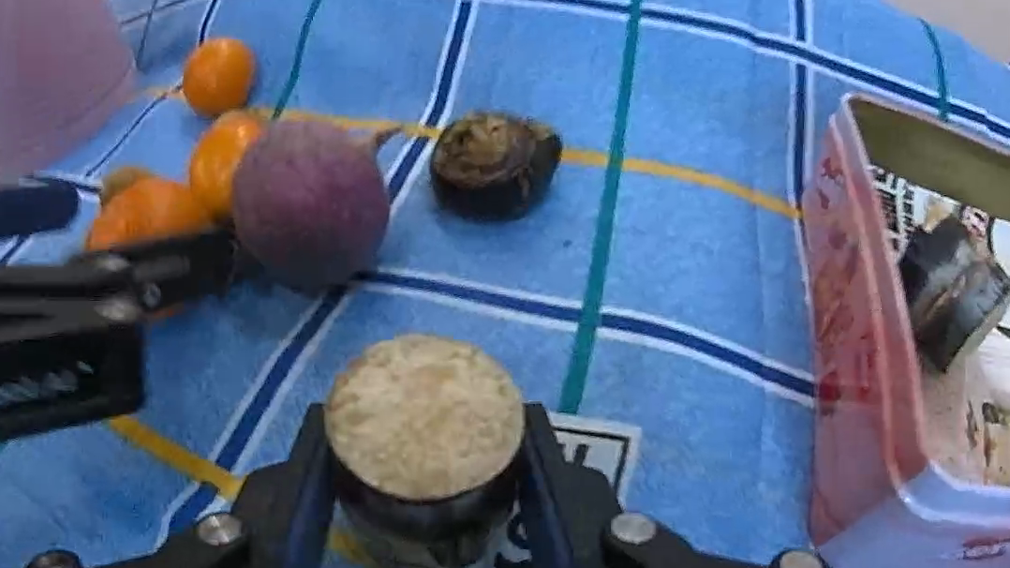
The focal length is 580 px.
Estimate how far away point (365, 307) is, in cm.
17.1
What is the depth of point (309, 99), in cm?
25.9
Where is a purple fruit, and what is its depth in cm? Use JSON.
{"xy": [310, 203], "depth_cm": 15.3}
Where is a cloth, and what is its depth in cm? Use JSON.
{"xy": [440, 17], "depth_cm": 24.9}
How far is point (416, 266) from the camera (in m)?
0.181
